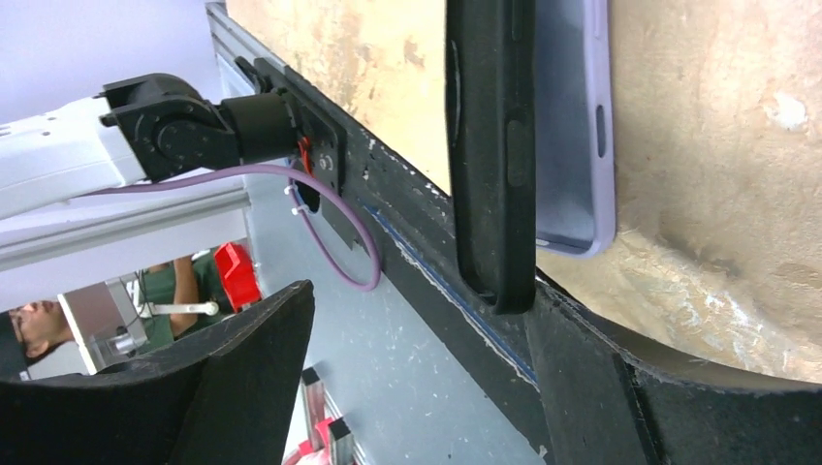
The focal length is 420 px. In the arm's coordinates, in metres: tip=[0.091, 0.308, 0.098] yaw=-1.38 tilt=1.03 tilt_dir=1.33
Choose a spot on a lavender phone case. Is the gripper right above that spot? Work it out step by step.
Lavender phone case: at (574, 116)
Where the gripper would land: (561, 254)
Offset right in the image: about -0.005 m (as if seen from straight overhead; perspective puts the point's pixel right of the landing spot)
Offset up in the image: about 0.059 m
Image right, in the arm's axes = (cos(yaw), sin(yaw)) = (cos(-1.38), sin(-1.38)) = (0.190, -0.982)
Image up, in the arm's axes = (-sin(yaw), cos(yaw)) = (0.982, 0.190)
Move = offset right * image right + offset up * image up = -0.005 * (0.190, -0.982) + 0.059 * (0.982, 0.190) = (0.057, 0.016) m
Target = tip + move = (0.091, 0.308) + (0.057, 0.016) = (0.148, 0.324) m
Length of the move = sqrt(0.057^2 + 0.016^2) = 0.059 m
Lined up (within 0.02 m)? 0.059 >= 0.02, so no
